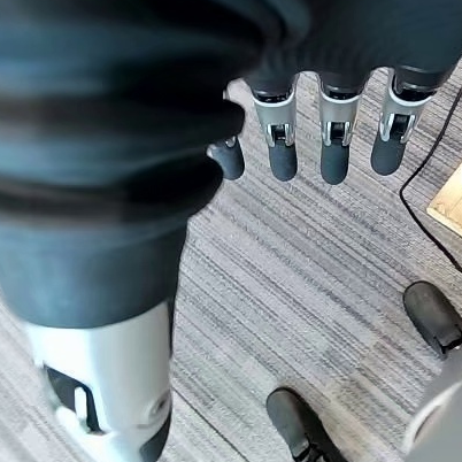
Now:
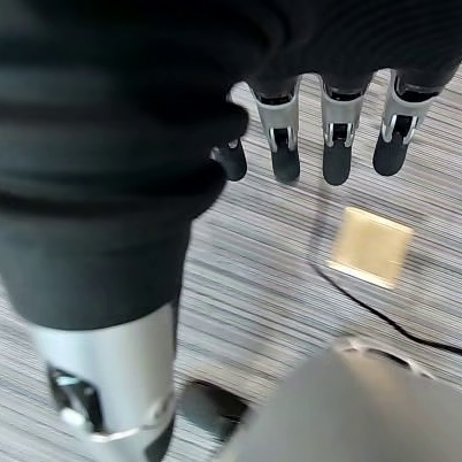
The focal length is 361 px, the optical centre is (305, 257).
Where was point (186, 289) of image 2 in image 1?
[294, 198]
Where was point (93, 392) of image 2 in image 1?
on the gripper
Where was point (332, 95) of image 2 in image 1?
on the gripper
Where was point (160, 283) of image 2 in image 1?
on the gripper
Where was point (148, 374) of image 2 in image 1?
on the gripper
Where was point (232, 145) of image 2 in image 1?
on the gripper
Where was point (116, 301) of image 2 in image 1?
on the gripper
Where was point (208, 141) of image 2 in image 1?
on the gripper
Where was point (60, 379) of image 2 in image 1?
on the gripper
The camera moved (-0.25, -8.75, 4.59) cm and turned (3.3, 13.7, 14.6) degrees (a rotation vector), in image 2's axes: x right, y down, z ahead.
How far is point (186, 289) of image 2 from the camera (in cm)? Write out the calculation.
Match in image 1: (294, 198)
Lens distortion: small
With the camera's turn undone = (294, 198) rotated by (-3.3, -13.7, -14.6) degrees = (194, 233)
Parallax in y = 233 − 289 = -56 px
Pixels from centre = 233 − 257 = -24 px
Depth = (focal length × move down − pixels from centre × move ahead) ÷ parallax = (361 × (-8.75) − (-24) × 4.59) ÷ (-56) = (-3158.75 − (-110.16)) ÷ (-56) = -3048.59 ÷ (-56) = 54.4 cm
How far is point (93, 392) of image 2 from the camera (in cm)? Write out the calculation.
Match in image 1: it moves with the camera, so can't triangulate
Depth by eye ≈ 6.2 cm
